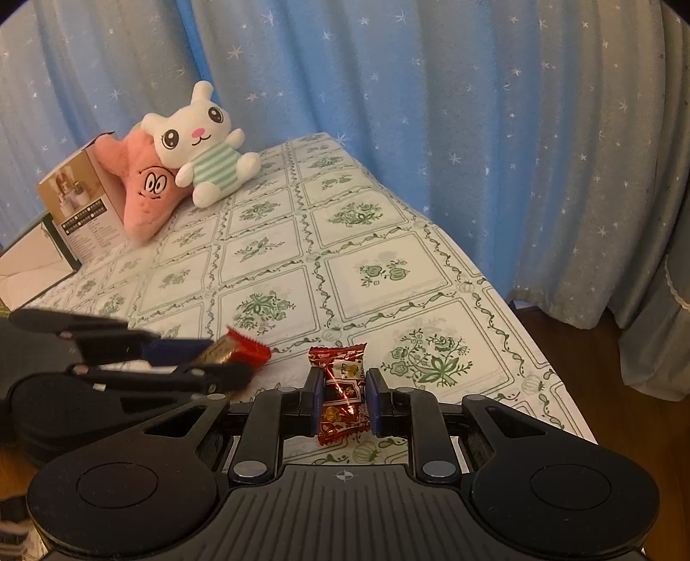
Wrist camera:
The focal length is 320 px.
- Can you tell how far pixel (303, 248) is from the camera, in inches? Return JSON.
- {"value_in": 11.6}
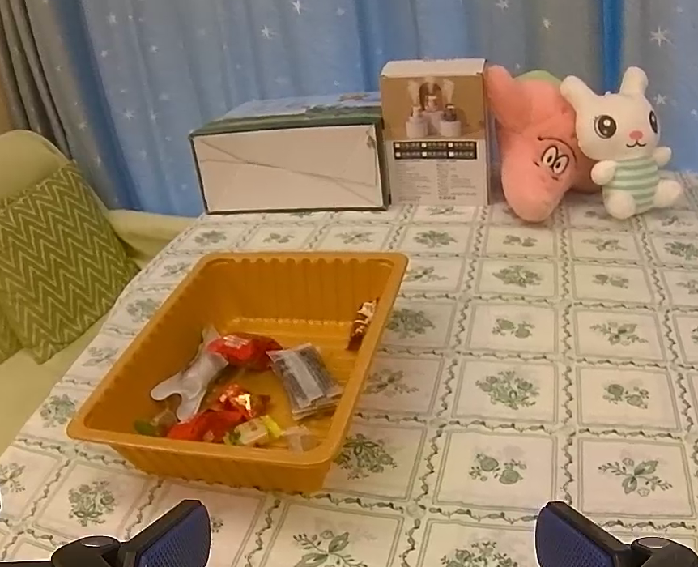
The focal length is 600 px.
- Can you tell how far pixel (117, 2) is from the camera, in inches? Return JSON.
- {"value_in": 50.9}
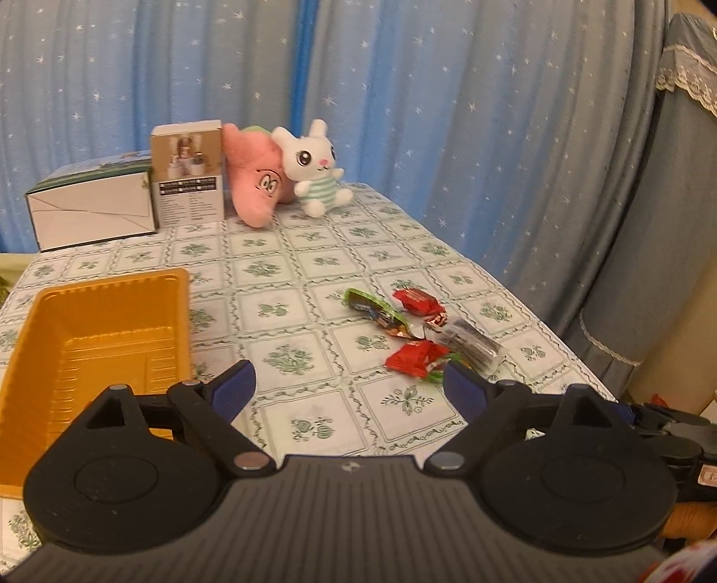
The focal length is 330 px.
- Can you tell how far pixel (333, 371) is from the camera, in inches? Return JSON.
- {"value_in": 13.6}
